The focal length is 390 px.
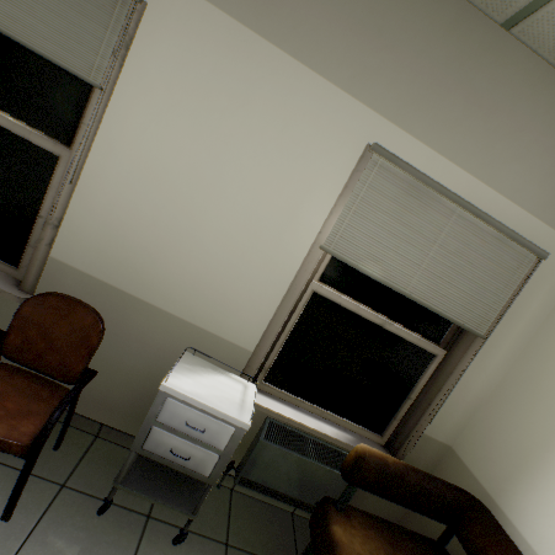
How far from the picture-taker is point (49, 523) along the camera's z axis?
1859 millimetres

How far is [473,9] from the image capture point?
227 cm

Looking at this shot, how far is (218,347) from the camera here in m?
2.52

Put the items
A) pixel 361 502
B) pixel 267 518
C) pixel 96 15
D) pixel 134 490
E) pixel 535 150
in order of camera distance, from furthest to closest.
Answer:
pixel 361 502
pixel 267 518
pixel 535 150
pixel 96 15
pixel 134 490

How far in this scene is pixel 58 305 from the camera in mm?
2169

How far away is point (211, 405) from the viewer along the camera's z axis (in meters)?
1.93

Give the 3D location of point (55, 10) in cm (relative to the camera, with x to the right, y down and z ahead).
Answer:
(-109, -130, 214)

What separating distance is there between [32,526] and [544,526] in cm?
258

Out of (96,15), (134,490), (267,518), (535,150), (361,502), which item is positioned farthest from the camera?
(361,502)

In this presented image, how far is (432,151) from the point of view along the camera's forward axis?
2385 millimetres

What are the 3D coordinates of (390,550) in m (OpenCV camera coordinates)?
(0.63, 1.53, 2.02)

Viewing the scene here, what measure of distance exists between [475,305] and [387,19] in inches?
67.9

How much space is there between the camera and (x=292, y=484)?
8.49 feet

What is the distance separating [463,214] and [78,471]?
2.76 m

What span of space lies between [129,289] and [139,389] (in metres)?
0.67

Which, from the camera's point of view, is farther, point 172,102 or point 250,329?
point 250,329

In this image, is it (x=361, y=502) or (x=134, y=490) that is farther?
(x=361, y=502)

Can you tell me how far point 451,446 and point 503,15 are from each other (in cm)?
265

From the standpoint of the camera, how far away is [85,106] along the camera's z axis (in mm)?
2421

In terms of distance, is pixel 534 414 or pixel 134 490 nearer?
pixel 134 490

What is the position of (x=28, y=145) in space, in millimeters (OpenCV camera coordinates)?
(-1416, -730, 2391)

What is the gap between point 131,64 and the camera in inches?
87.9

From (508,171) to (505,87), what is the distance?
0.46 meters
